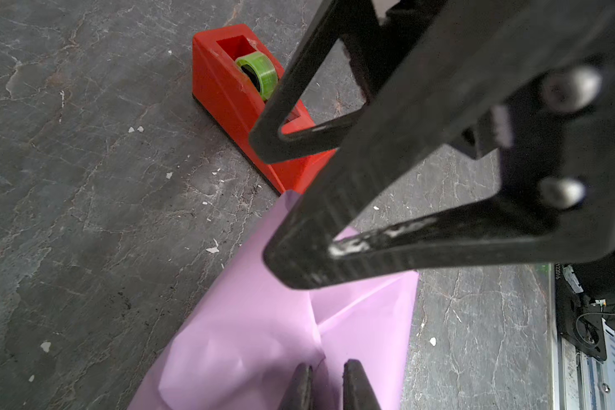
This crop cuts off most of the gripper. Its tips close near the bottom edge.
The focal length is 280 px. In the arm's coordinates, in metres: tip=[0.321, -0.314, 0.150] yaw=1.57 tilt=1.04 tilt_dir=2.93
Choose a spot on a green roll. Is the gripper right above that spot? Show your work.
Green roll: pixel (256, 65)
Spot straight below the gripper: (326, 384)
Error right in the picture ≈ -0.044 m
Error up in the picture ≈ 0.227 m
Picture right, in the arm's axes = (cos(yaw), sin(yaw)) = (cos(1.57), sin(1.57)) = (0.001, 1.000)
Picture up, in the arm's axes = (-sin(yaw), cos(yaw)) = (-1.000, 0.001)
Move = error right · picture right + error up · picture up = -0.044 · (0.001, 1.000) + 0.227 · (-1.000, 0.001) = (-0.227, -0.044) m
Target = tip + move = (0.321, -0.314) + (-0.227, -0.044) = (0.094, -0.358) m
Distance to move = √((-0.227)² + (-0.044)²) = 0.231 m
Lined up (within 0.02 m)? 0.231 ≥ 0.02, so no
